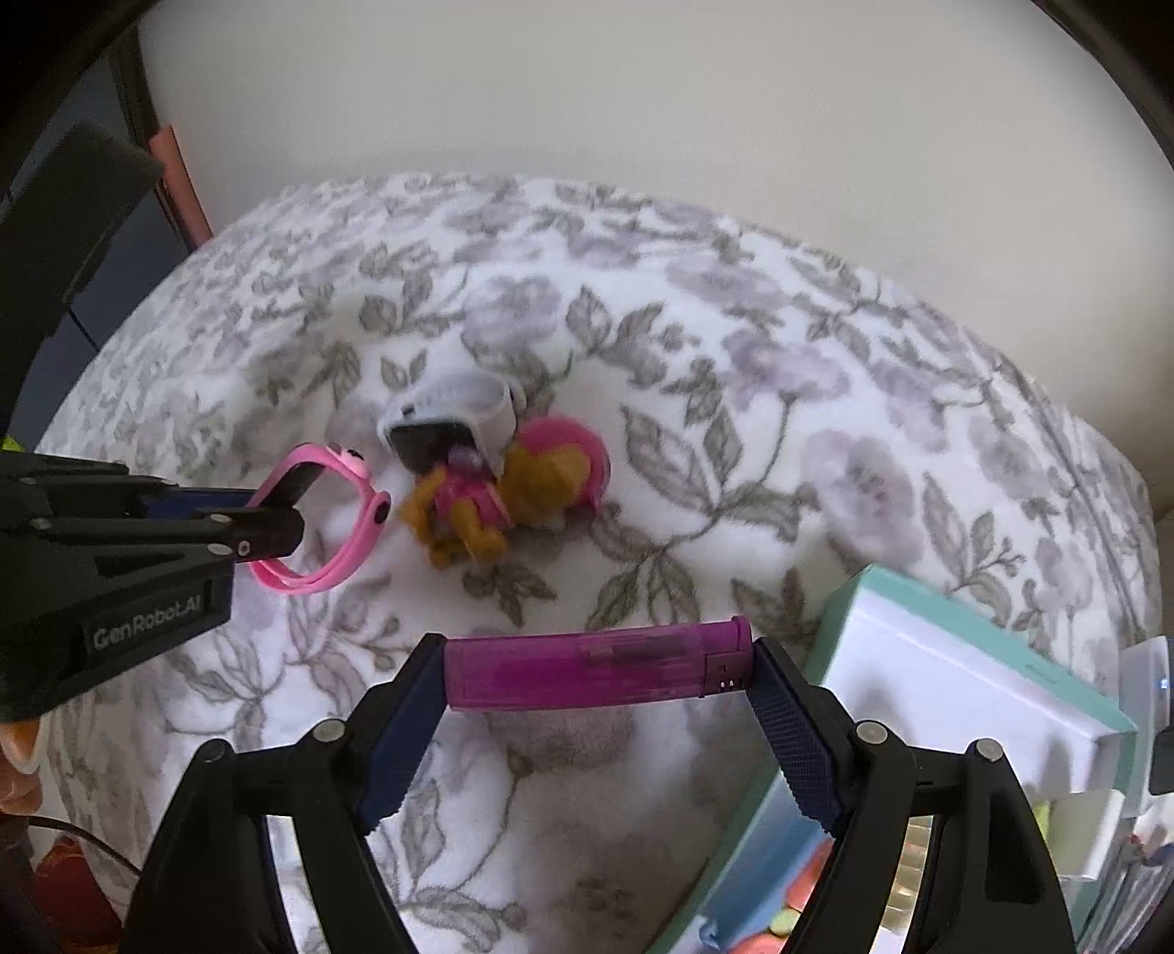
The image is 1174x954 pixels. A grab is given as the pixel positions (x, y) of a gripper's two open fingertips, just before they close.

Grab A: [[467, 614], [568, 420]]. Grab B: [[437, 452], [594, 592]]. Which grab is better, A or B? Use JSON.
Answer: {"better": "A", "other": "blocked"}

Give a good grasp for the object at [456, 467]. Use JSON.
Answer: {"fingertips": [[398, 533], [623, 476]]}

